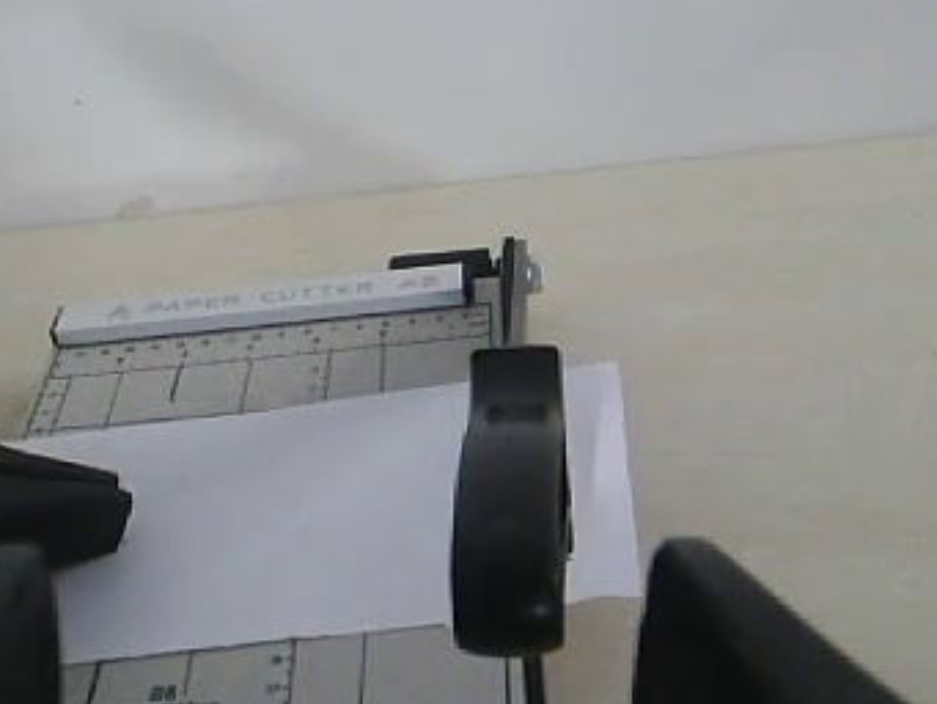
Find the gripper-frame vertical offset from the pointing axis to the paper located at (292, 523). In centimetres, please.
15.2 down

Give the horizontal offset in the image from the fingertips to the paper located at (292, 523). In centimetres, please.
1.6 to the left

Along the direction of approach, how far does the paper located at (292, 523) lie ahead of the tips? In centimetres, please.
27.1

